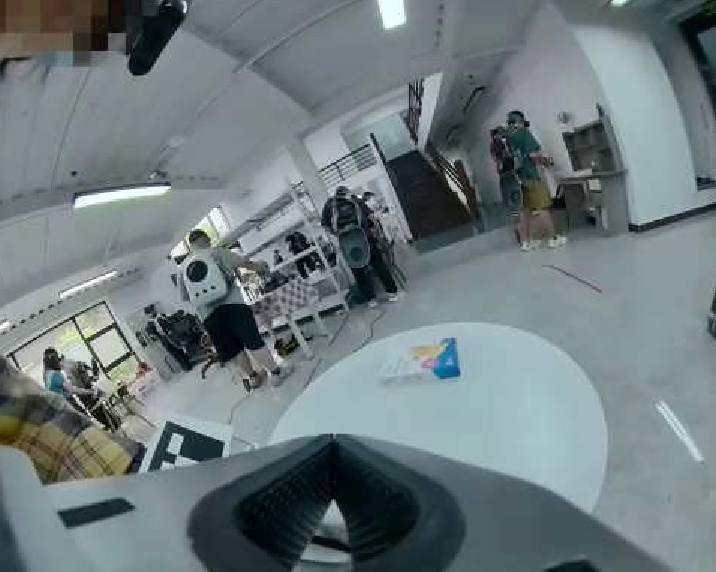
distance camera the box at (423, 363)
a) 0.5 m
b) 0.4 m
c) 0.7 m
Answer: b
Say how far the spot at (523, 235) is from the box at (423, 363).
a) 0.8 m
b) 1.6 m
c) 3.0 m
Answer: c
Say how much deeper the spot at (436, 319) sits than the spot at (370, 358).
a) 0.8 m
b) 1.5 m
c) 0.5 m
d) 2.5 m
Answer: b
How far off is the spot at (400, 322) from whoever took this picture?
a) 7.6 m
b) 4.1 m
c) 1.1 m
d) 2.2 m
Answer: d
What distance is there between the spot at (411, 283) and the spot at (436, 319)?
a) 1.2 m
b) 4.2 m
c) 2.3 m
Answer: a
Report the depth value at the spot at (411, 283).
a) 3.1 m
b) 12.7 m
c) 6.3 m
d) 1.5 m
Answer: a
